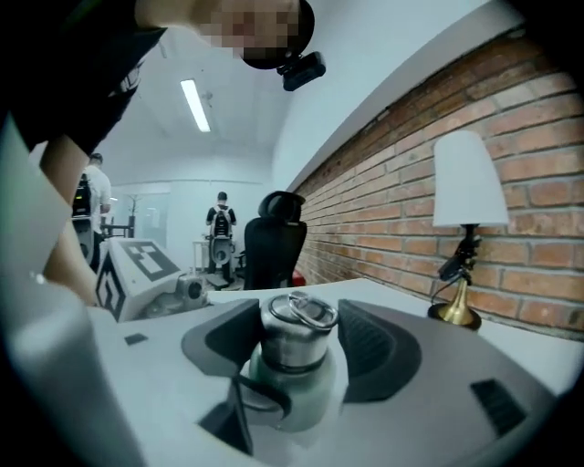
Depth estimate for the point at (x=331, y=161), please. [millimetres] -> 853
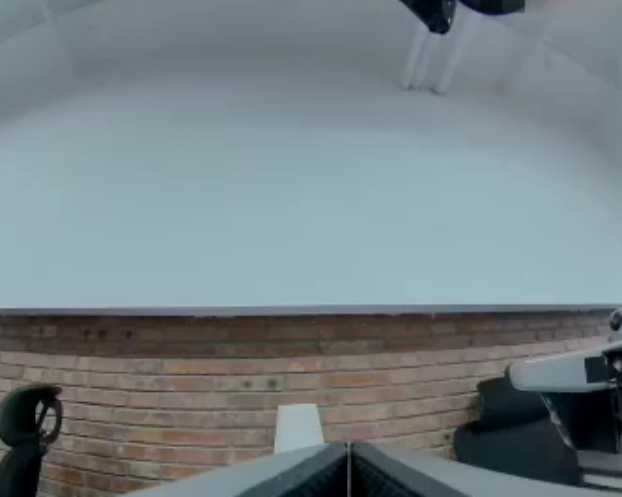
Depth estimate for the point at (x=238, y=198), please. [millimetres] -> 1049
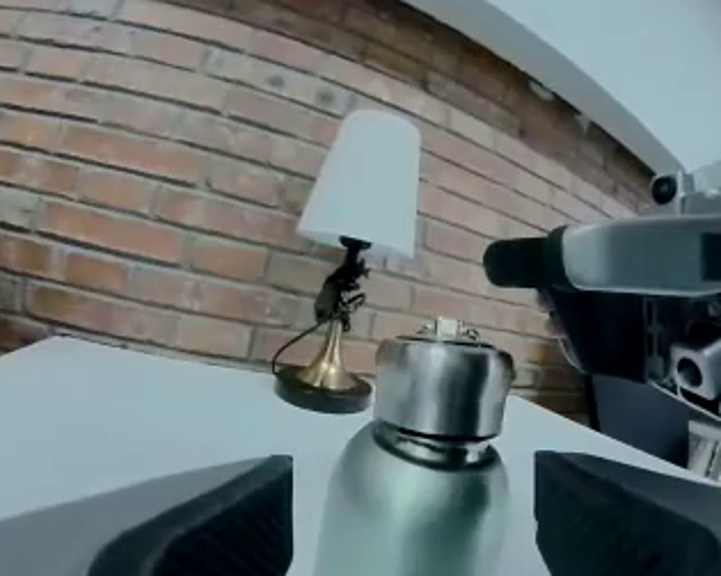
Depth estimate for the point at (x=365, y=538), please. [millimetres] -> 105
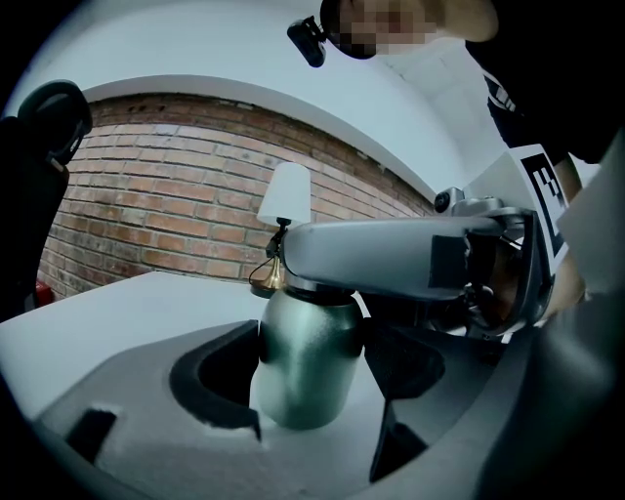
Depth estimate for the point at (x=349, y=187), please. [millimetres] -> 662
